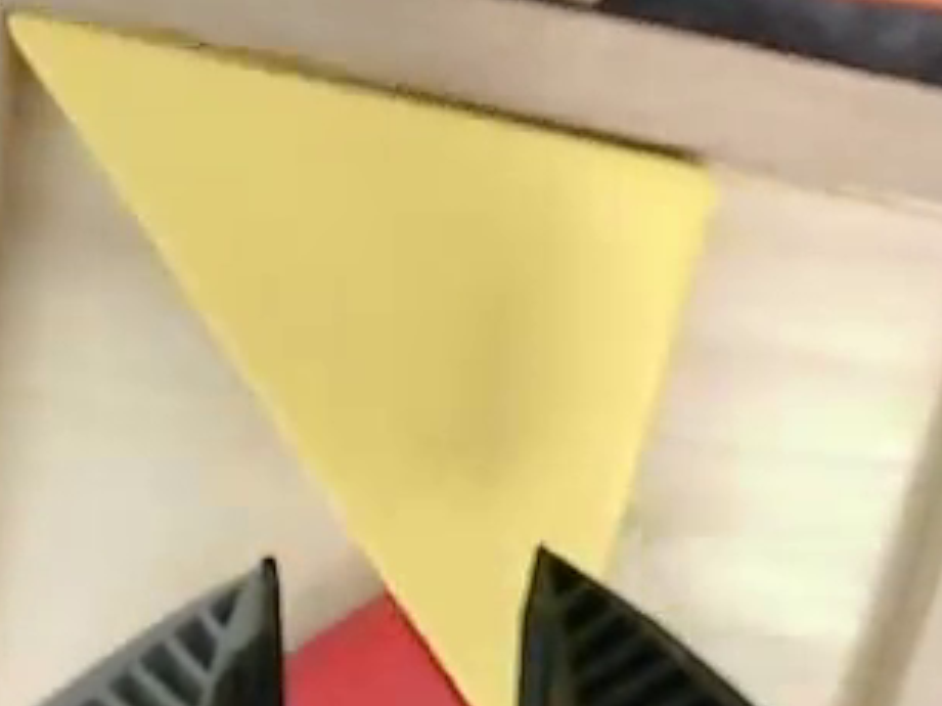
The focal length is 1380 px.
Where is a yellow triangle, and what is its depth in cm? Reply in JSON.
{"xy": [440, 283], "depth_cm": 13.2}
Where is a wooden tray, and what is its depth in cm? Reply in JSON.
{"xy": [925, 259], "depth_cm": 13.9}
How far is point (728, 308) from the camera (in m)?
0.141
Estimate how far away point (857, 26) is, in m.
0.134
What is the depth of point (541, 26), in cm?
12.8
